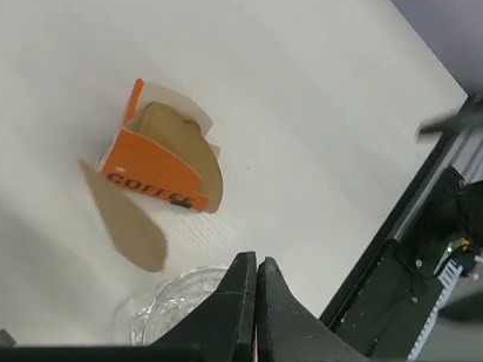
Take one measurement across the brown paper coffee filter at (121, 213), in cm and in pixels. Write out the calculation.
Real size ≈ 4.2 cm
Endpoints: (106, 229), (133, 202)
Size in the image = √((133 - 106)² + (229 - 202)²) = 38 px
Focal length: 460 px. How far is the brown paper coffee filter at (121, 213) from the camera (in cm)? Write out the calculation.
Distance from the camera = focal length × real size / size in the image = 460 × 4.2 / 38 = 50.8 cm
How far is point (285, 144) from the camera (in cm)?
62.6
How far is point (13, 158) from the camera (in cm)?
47.9
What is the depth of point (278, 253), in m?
0.589
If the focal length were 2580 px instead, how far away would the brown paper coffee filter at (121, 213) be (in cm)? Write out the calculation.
Distance from the camera = focal length × real size / size in the image = 2580 × 4.2 / 38 = 285.2 cm
